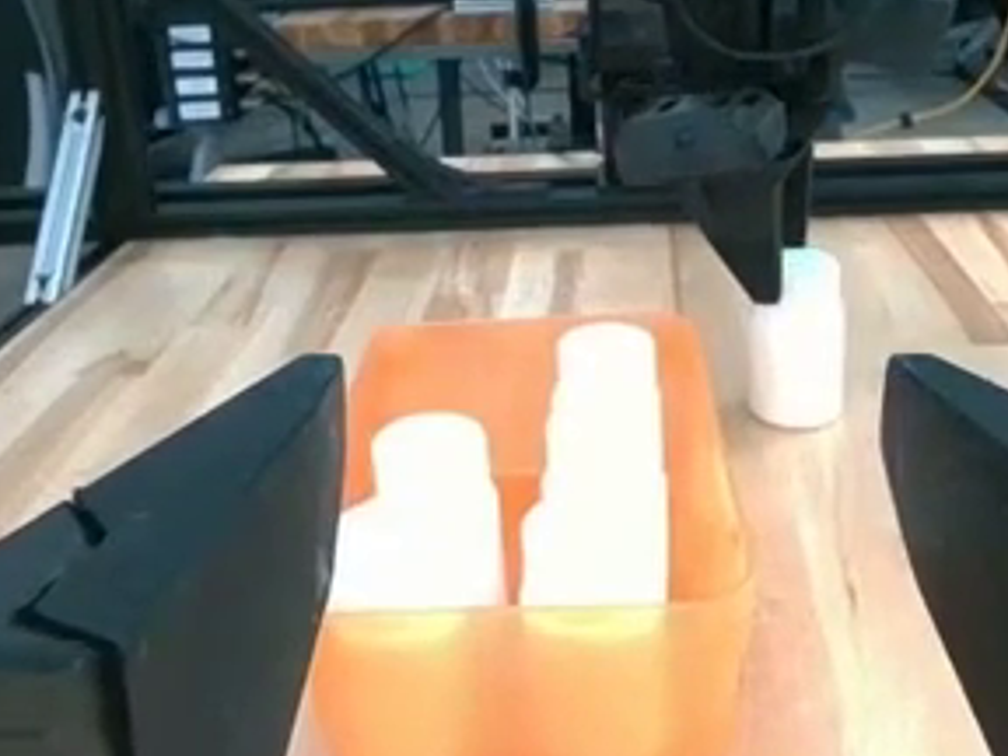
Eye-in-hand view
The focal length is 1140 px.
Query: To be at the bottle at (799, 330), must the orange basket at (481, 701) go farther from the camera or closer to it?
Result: farther
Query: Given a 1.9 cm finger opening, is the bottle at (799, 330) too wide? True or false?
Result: true
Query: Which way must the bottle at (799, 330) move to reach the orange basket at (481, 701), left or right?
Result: left
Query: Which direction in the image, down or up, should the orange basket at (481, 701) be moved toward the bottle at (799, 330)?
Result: up
